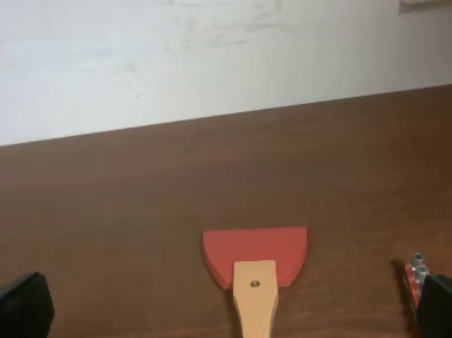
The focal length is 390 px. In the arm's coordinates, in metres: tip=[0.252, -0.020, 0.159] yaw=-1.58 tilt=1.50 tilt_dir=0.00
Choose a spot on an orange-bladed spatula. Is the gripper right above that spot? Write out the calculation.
Orange-bladed spatula: pixel (253, 257)
Where the gripper would land: below the image
Offset right in the image: about 0.001 m
Offset up in the image: about 0.179 m
Image right, in the arm's axes = (cos(yaw), sin(yaw)) = (cos(-1.58), sin(-1.58)) = (-0.009, -1.000)
Image up, in the arm's axes = (-sin(yaw), cos(yaw)) = (1.000, -0.009)
Move = offset right * image right + offset up * image up = 0.001 * (-0.009, -1.000) + 0.179 * (1.000, -0.009) = (0.179, -0.003) m
Goal = tip + move = (0.252, -0.020) + (0.179, -0.003) = (0.431, -0.023) m
Length of the move = sqrt(0.179^2 + (-0.003)^2) = 0.179 m
Lined up (within 0.02 m)? 0.179 >= 0.02, so no
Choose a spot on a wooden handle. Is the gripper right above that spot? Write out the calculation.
Wooden handle: pixel (253, 284)
Where the gripper would land: below the image
Offset right in the image: about 0.001 m
Offset up in the image: about 0.147 m
Image right, in the arm's axes = (cos(yaw), sin(yaw)) = (cos(-1.58), sin(-1.58)) = (-0.009, -1.000)
Image up, in the arm's axes = (-sin(yaw), cos(yaw)) = (1.000, -0.009)
Move = offset right * image right + offset up * image up = 0.001 * (-0.009, -1.000) + 0.147 * (1.000, -0.009) = (0.147, -0.002) m
Goal = tip + move = (0.252, -0.020) + (0.147, -0.002) = (0.399, -0.022) m
Length of the move = sqrt(0.147^2 + (-0.002)^2) = 0.147 m
Lined up (within 0.02 m)? 0.147 >= 0.02, so no
